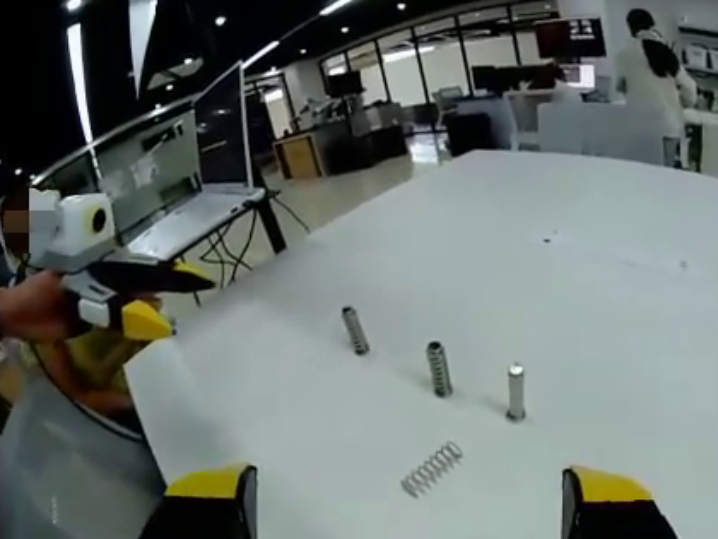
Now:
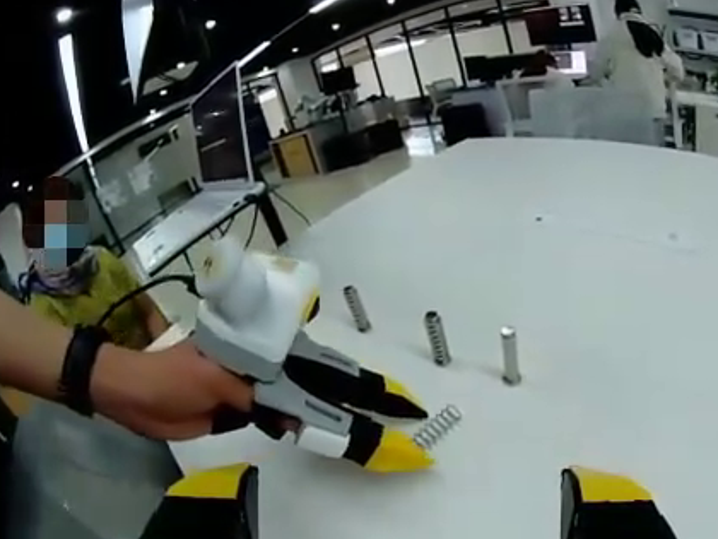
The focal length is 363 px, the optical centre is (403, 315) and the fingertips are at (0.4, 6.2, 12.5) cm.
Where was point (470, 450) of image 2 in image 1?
[469, 489]
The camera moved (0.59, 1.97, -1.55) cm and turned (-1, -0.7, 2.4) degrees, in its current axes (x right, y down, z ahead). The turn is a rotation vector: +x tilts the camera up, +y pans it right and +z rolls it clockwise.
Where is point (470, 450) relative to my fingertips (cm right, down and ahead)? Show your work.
Same point in image 1: (469, 489)
Lens distortion: too large to triangulate
Depth ≈ 26.6 cm
Right of the camera ≈ 5.2 cm
Down from the camera ≈ 10.6 cm
Offset = (right, down, depth) - fingertips = (5.2, 10.6, 26.6) - (0.4, 6.2, 12.5) = (4.8, 4.4, 14.1) cm
Between the fingers? no
